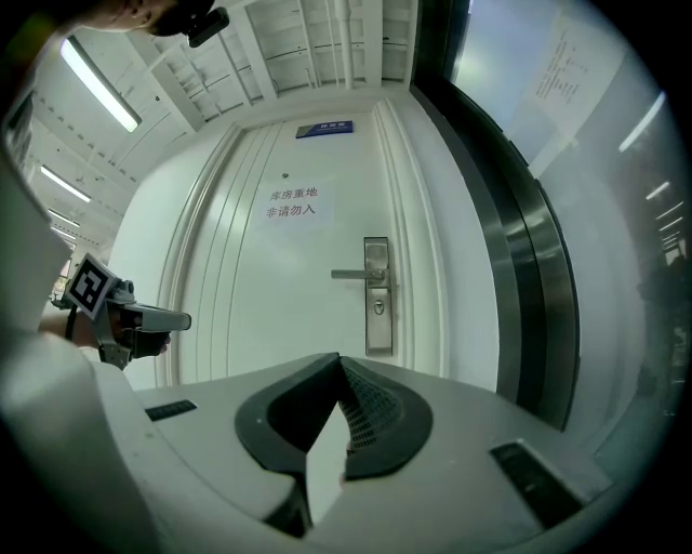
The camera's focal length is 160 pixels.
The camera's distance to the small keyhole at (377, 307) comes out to 17 in.
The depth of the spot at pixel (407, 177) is 19 in.
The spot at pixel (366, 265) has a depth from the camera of 18 in.
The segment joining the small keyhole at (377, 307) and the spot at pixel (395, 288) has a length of 3 in.
